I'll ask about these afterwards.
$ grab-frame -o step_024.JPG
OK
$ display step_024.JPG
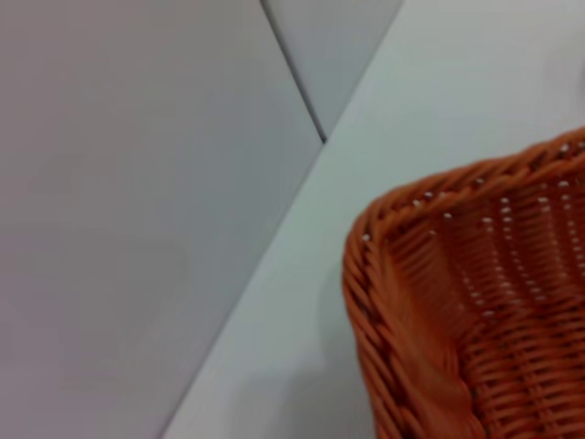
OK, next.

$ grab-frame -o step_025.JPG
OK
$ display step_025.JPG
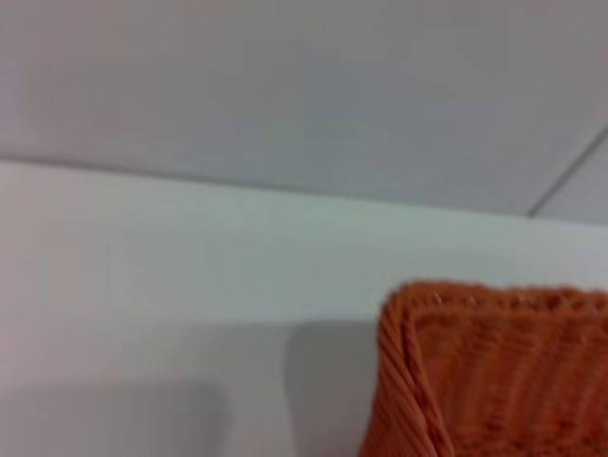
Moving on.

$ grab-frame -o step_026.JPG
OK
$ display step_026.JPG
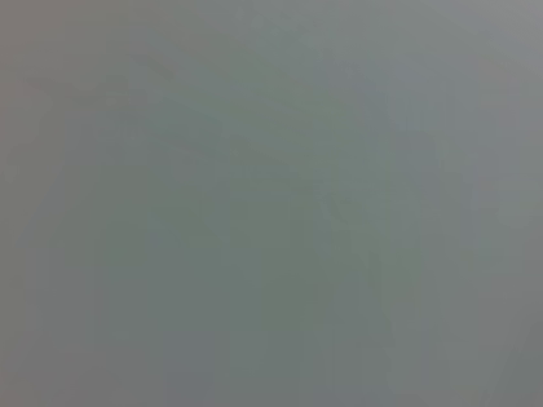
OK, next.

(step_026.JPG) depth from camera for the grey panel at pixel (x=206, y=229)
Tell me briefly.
The estimated depth of the grey panel at pixel (x=206, y=229) from the camera is 28.2cm.

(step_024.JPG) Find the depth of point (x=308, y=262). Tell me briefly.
Measured from the camera, point (x=308, y=262) is 36.6cm away.

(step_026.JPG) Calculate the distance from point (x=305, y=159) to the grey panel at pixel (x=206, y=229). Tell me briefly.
Taking depth into account, point (x=305, y=159) and the grey panel at pixel (x=206, y=229) are 4.8cm apart.

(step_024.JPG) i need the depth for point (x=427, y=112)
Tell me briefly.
Point (x=427, y=112) appears at a camera distance of 39.1cm.

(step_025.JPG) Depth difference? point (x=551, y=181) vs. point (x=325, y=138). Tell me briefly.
Point (x=551, y=181) sits deeper in the scene than point (x=325, y=138), by 7.1cm.

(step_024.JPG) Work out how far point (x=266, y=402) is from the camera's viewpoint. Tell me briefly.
Relative to the camera, point (x=266, y=402) sits at a depth of 32.7cm.

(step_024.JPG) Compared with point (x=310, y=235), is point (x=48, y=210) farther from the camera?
No

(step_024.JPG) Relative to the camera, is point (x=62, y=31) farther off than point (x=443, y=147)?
No

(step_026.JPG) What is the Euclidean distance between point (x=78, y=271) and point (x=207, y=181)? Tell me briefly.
The real-world distance between point (x=78, y=271) and point (x=207, y=181) is approximately 5.6cm.

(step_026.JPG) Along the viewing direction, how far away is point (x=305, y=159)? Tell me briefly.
The camera sees point (x=305, y=159) at a depth of 30.0cm.

